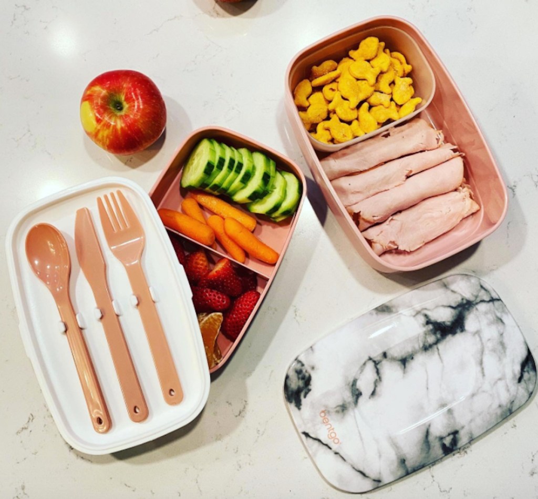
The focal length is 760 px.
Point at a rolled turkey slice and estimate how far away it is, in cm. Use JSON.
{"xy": [389, 174], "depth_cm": 53.8}
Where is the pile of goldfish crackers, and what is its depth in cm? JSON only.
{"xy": [355, 93], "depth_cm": 52.7}
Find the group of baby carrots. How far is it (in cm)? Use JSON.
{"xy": [218, 227], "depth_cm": 52.9}
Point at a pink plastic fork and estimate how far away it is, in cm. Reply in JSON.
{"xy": [131, 256], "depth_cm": 48.6}
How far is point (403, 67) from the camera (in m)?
0.537
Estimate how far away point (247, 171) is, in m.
0.513
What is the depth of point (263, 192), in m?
0.515
